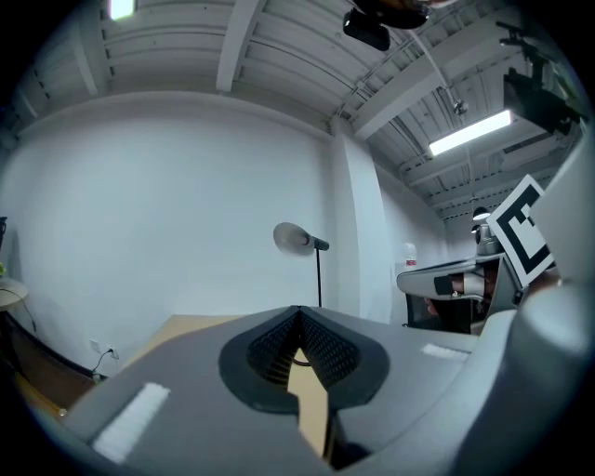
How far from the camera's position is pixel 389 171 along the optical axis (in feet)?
7.01

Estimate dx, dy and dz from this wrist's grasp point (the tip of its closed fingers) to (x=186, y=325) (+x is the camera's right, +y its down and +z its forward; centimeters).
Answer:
(-60.9, 42.7, 44.9)

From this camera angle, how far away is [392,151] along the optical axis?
204.7 centimetres

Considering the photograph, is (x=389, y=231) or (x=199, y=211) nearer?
(x=199, y=211)

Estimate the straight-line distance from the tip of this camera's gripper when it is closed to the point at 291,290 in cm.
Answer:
99.8

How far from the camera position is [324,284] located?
3.905 ft

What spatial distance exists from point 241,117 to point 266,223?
113.7 centimetres

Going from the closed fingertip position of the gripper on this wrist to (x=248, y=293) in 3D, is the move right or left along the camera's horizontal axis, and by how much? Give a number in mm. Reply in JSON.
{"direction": "left", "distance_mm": 347}

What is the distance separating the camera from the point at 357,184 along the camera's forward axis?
1.28 metres

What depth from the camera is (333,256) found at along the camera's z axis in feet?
4.24

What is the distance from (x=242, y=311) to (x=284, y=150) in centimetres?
144.7

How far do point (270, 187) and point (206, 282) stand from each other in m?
0.85

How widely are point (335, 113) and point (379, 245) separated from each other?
1.78 meters

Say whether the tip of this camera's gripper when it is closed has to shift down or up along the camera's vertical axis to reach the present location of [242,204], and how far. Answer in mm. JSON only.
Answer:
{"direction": "up", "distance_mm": 297}

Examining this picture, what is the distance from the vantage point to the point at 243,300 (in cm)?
86.9

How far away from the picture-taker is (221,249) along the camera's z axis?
869mm

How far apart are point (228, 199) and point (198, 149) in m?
0.52

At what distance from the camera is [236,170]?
1003 millimetres

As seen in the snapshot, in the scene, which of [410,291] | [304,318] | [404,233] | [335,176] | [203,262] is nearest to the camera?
[304,318]

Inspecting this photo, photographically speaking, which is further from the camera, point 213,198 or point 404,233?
point 404,233

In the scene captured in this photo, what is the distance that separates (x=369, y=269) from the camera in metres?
1.13

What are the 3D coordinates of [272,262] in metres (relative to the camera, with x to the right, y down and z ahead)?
(-0.186, 0.191, 1.013)

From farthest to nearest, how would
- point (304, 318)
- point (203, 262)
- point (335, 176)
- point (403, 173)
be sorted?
point (403, 173) → point (335, 176) → point (203, 262) → point (304, 318)

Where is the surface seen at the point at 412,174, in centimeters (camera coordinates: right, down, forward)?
(248.4, -136.2, 240.3)

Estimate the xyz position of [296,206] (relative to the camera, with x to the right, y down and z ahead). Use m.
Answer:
(-0.017, -0.259, 1.194)

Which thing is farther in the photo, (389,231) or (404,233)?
(404,233)

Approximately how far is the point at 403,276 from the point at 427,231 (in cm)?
422.4
